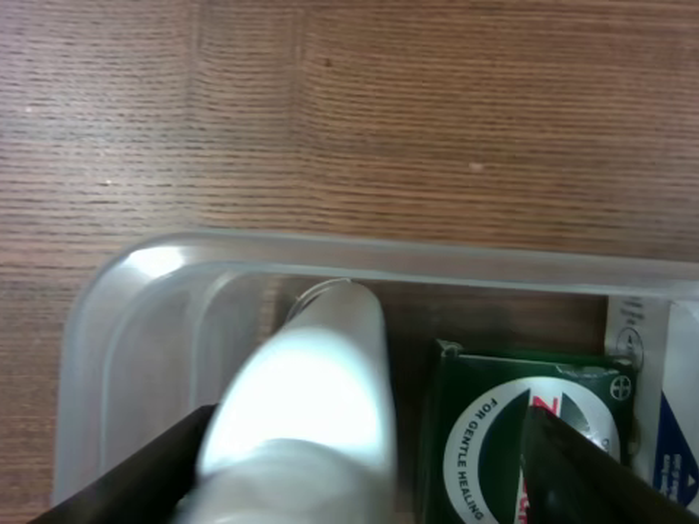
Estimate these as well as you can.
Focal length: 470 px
Operator: Compared with the spot now at the image centre, does the container at (192, 296) slip out of the picture later or earlier when the camera turns left?
Robot: Later.
Operator: Does the left side of the frame lie nearer to the small green-labelled box at (487, 387) than the right side does?
Robot: No.
Operator: To centre the small green-labelled box at (487, 387), which direction would be counterproductive to pan, right or left?
Robot: Left.
